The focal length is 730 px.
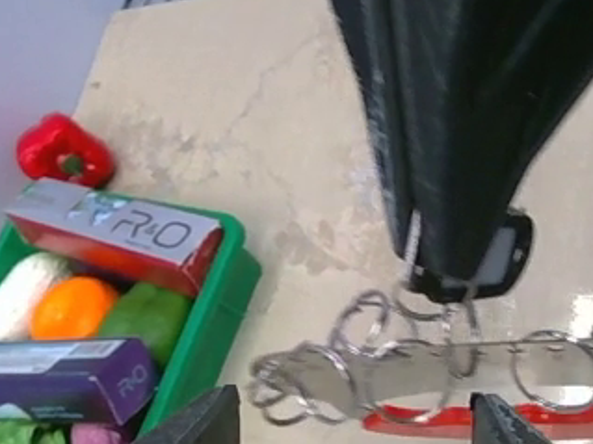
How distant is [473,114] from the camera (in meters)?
0.132

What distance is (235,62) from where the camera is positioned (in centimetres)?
72.0

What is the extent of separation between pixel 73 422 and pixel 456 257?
42.3cm

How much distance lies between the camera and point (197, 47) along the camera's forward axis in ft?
2.481

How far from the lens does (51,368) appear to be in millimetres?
498

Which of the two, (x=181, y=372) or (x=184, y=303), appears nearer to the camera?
(x=181, y=372)

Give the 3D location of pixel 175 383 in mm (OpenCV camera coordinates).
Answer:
(-82, 111, 503)

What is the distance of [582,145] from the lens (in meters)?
0.506

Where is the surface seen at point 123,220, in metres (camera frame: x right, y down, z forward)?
(-0.127, 0.000, 0.564)

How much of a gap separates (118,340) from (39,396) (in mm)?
64

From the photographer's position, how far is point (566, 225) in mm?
484

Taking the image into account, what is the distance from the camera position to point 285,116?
0.656m

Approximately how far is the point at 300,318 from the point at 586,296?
21.2cm

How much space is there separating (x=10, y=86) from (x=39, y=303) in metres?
0.239

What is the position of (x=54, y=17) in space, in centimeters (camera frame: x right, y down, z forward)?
(-24.0, -20.4, 78.6)

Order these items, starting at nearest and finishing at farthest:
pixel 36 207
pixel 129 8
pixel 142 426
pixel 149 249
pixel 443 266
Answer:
pixel 443 266 → pixel 142 426 → pixel 149 249 → pixel 36 207 → pixel 129 8

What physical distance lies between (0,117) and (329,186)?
33.7cm

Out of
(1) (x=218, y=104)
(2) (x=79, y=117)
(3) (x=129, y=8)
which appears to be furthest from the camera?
(3) (x=129, y=8)

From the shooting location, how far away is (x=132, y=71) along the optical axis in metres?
0.787

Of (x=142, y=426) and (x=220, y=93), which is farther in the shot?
(x=220, y=93)

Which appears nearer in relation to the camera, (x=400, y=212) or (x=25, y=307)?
(x=400, y=212)

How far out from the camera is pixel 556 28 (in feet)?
0.450

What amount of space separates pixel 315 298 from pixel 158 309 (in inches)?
4.51
